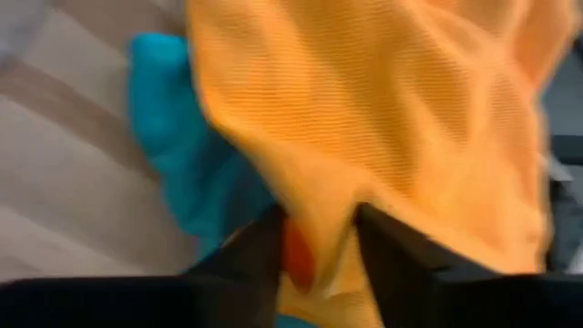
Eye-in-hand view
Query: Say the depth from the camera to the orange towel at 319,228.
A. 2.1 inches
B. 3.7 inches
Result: B
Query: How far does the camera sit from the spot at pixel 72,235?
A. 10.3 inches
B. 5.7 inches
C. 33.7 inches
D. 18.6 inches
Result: B
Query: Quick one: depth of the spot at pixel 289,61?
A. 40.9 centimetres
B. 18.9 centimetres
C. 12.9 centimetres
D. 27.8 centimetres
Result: C
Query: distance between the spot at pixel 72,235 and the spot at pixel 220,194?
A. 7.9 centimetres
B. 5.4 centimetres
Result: A
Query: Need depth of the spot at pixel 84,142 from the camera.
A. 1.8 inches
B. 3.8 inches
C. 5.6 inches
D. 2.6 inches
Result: C
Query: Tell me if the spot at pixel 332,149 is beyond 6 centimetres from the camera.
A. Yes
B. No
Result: A
